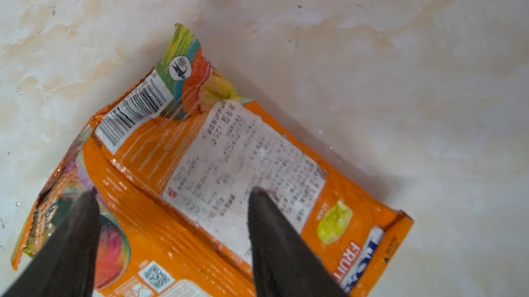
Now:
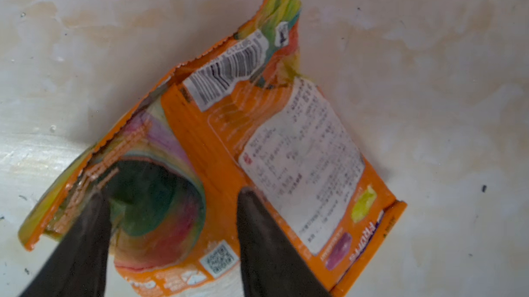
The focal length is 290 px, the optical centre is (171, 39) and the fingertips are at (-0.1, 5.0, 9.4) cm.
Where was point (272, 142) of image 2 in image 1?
[198, 171]
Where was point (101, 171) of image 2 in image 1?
[47, 208]
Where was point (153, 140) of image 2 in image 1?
[79, 180]
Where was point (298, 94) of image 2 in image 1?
[215, 117]
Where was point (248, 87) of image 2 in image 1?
[165, 123]
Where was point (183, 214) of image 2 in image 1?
[109, 239]
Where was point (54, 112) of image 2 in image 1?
[52, 158]
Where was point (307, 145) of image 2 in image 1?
[235, 165]
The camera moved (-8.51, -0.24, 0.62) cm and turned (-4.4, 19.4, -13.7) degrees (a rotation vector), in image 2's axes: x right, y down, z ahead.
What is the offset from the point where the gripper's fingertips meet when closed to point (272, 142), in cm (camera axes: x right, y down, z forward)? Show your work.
Same point in image 1: (198, 171)
Lens distortion: small
Without the rotation = (198, 171) rotated by (4.4, -19.4, 13.7) degrees = (69, 141)
Disparity in x = 69 − 272 = -203 px
Pixels from centre = 69 − 171 = -102 px
Depth = (focal length × move right − pixels from centre × move ahead) / disparity = (290 × (-8.51) − (-102) × 0.62) / (-203) = (-2467.9 − (-63.24)) / (-203) = -2404.66 / (-203) = 11.8 cm
Right of the camera ≈ 4.1 cm
Down from the camera ≈ 4.0 cm
From the fingertips = (right, down, depth) − fingertips = (4.1, 4.0, 11.8) − (-0.1, 5.0, 9.4) = (4.2, -1.0, 2.4) cm
Would closing now pinch that exact spot? no
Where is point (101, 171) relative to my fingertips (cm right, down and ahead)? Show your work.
Same point in image 1: (47, 208)
Lens distortion: small
Without the rotation = (47, 208) rotated by (4.4, -19.4, 13.7) degrees = (-132, 166)
Disparity in x = -132 − 101 = -233 px
Pixels from centre = -132 − 171 = -303 px
Depth = (focal length × move right − pixels from centre × move ahead) / disparity = (290 × (-8.51) − (-303) × 0.62) / (-233) = (-2467.9 − (-187.86)) / (-233) = -2280.04 / (-233) = 9.8 cm
Right of the camera ≈ -2.4 cm
Down from the camera ≈ 4.2 cm
From the fingertips = (right, down, depth) − fingertips = (-2.4, 4.2, 9.8) − (-0.1, 5.0, 9.4) = (-2.3, -0.8, 0.4) cm
Would closing now pinch that exact spot? maybe
